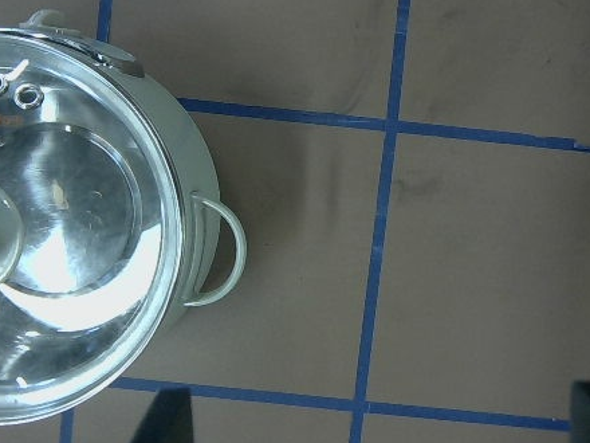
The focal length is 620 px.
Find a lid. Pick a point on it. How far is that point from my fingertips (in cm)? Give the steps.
Where the fingertips would meet: pixel (377, 397), depth: about 16.0 cm
Lid: pixel (42, 234), depth: about 42.7 cm
Ahead = object depth - fingertip depth = 42.7 - 16.0 = 26.7 cm
Right of the fingertips: about -21.3 cm
Down from the fingertips: about -1.1 cm
Distance = sqrt(ahead^2 + right^2 + down^2) = sqrt(26.7^2 + (-21.3)^2 + (-1.1)^2) = 34.2 cm
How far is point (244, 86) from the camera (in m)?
0.51
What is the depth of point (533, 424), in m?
0.53
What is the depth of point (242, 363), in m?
0.52
